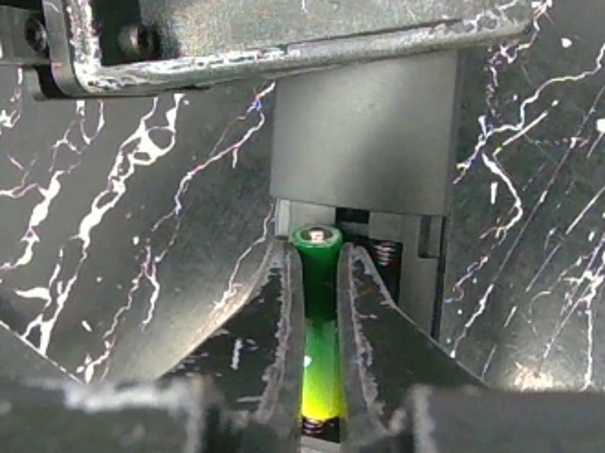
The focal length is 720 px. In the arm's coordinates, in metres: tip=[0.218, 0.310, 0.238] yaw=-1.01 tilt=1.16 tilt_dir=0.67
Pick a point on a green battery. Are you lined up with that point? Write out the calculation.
Green battery: at (319, 241)
Where the gripper would land if lowered straight down: (325, 268)
Error right in the image ≈ 0.000 m
Error up in the image ≈ 0.004 m
Image right, in the arm's axes = (cos(yaw), sin(yaw)) = (cos(-1.01), sin(-1.01)) = (0.532, -0.847)
Image up, in the arm's axes = (-sin(yaw), cos(yaw)) = (0.847, 0.532)
Move = error right · image right + error up · image up = 0.000 · (0.532, -0.847) + 0.004 · (0.847, 0.532) = (0.003, 0.002) m
Target = tip + move = (0.218, 0.310) + (0.003, 0.002) = (0.221, 0.312) m
Distance to move = √(0.003² + 0.002²) = 0.004 m
Lined up (within 0.02 m)? 0.004 < 0.02, so yes
